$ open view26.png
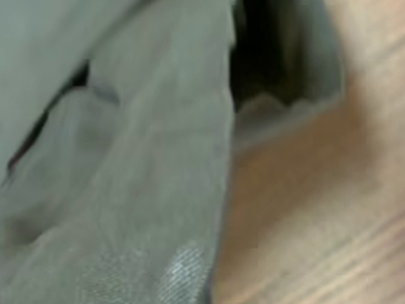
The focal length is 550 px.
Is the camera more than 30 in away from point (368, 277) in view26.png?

no

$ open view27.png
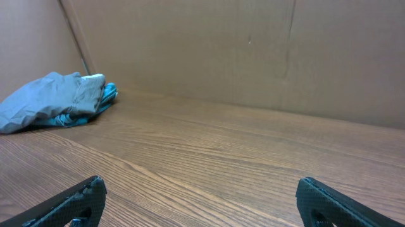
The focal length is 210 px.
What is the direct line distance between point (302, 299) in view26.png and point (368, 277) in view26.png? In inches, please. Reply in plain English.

Measured point to point, point (302, 299) in view26.png and point (368, 277) in view26.png are 1.8 in apart.

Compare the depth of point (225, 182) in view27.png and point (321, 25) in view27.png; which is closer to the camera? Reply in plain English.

The nearer to the camera, of point (225, 182) in view27.png and point (321, 25) in view27.png, is point (225, 182) in view27.png.

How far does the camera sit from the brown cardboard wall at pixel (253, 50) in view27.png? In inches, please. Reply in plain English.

The estimated depth of the brown cardboard wall at pixel (253, 50) in view27.png from the camera is 22.3 in.

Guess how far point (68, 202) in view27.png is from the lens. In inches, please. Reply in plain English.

The photo places point (68, 202) in view27.png at a depth of 2.7 in.

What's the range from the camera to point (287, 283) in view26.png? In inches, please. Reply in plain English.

Relative to the camera, point (287, 283) in view26.png sits at a depth of 15.1 in.

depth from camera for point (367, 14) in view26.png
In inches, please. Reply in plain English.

Point (367, 14) in view26.png appears at a camera distance of 14.4 in.

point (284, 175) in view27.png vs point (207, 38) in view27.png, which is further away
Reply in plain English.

Of point (284, 175) in view27.png and point (207, 38) in view27.png, the more distant from the viewpoint is point (207, 38) in view27.png.

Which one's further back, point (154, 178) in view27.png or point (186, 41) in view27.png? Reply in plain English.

In terms of distance to the camera, between point (154, 178) in view27.png and point (186, 41) in view27.png the larger belongs to point (186, 41) in view27.png.

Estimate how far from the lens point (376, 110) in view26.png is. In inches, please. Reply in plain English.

Point (376, 110) in view26.png has a depth from the camera of 14.4 in.

